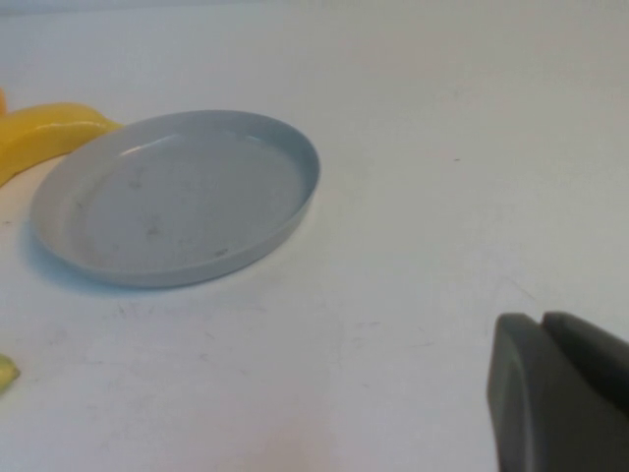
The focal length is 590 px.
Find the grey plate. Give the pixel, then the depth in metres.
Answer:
(247, 226), 0.389 metres

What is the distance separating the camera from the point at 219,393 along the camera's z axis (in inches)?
11.43

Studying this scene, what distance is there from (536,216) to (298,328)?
17.6 centimetres

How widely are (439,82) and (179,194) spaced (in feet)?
0.894

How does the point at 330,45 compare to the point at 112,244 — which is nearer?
the point at 112,244

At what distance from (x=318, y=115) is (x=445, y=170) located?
0.135 m

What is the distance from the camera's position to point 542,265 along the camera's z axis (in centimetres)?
34.8

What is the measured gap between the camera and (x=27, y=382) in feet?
0.994

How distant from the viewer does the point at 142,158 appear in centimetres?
46.6

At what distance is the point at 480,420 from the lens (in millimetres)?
271

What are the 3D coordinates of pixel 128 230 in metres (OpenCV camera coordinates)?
(-0.122, -0.012, 0.394)

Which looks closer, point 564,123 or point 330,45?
point 564,123

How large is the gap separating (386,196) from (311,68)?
0.238 m

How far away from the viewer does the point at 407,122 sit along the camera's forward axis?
49.4 cm

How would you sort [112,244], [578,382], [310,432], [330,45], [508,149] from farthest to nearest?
[330,45] > [508,149] > [112,244] > [310,432] > [578,382]

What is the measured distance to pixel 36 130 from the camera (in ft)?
1.508

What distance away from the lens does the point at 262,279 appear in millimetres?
353

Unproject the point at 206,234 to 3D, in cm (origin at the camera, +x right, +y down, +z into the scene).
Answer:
(-6.8, -0.9, 38.6)
